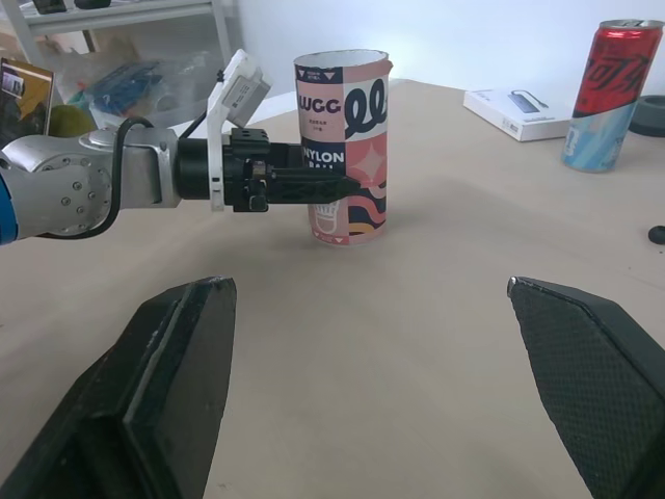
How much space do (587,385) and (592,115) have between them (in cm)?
43.9

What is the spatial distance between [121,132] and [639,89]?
46.9cm

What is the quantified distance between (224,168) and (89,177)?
90 mm

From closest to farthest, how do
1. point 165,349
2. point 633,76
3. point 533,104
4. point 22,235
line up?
point 165,349
point 22,235
point 633,76
point 533,104

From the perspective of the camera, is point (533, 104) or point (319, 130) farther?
point (533, 104)

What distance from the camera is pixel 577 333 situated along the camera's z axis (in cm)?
7.5

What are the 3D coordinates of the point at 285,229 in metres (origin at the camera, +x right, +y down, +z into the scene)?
(-0.045, -0.021, 0.389)

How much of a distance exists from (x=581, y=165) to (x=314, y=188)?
12.54 inches

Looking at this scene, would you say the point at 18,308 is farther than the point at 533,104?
No

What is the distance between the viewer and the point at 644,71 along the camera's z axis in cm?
38.4

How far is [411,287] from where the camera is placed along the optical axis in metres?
0.31

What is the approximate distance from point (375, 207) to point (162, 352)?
297mm

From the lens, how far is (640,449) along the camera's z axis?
6.0cm

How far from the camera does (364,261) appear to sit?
0.34 metres

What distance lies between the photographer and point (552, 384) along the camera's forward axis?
8.4 centimetres

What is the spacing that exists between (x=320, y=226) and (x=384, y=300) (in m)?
0.10

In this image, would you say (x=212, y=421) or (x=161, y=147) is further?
(x=161, y=147)

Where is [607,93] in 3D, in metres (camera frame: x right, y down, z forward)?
(0.273, -0.157, 0.398)

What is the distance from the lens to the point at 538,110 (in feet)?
1.80

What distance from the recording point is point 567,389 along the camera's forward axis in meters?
0.08

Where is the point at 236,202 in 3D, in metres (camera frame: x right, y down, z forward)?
(-0.074, -0.038, 0.312)

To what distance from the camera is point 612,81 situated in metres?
0.39

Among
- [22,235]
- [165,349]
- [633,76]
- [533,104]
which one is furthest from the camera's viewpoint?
[533,104]
